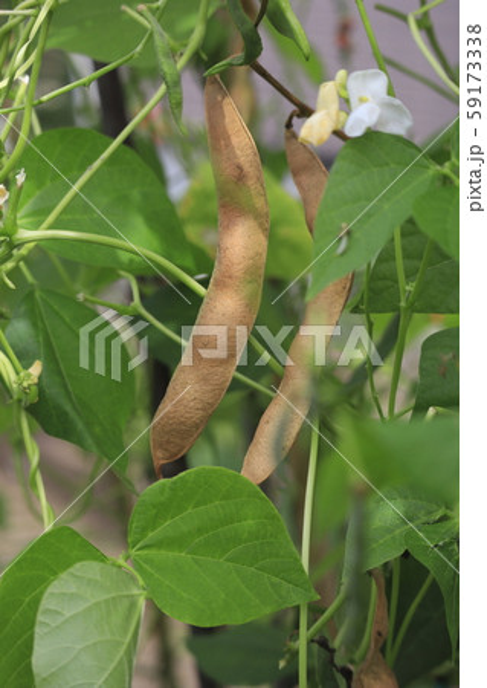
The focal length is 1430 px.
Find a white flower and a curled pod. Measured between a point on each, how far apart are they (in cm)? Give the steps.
White flower: pixel (374, 106), depth ≈ 46.0 cm
Curled pod: pixel (222, 288), depth ≈ 49.6 cm
Offset in the image plane ≈ 7.6 cm
Depth offset = 49.6 - 46.0 = 3.6 cm
Total distance = √(offset in the image plane² + depth offset²) = √(7.6² + 3.6²) = 8.4 cm
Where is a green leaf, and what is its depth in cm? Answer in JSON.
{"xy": [214, 549], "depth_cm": 48.3}
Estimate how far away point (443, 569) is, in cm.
48.5
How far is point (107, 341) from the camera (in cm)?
57.5
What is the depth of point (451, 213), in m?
0.43
